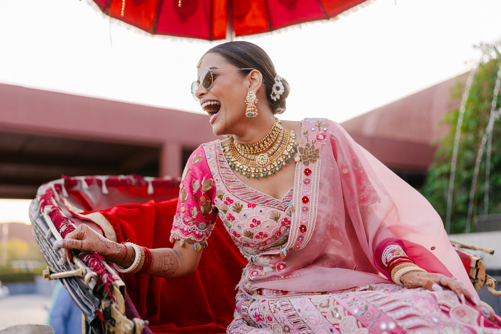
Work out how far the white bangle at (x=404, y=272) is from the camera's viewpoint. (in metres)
About 1.119 metres from the camera.
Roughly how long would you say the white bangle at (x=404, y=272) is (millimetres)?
Around 57 millimetres long.
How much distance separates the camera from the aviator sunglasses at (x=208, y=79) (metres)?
I'd say 1.312 metres.
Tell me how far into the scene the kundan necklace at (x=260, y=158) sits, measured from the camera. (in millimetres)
Its depth is about 1350 millimetres.
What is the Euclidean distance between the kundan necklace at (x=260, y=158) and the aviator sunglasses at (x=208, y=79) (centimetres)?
My estimate is 23.2 centimetres.
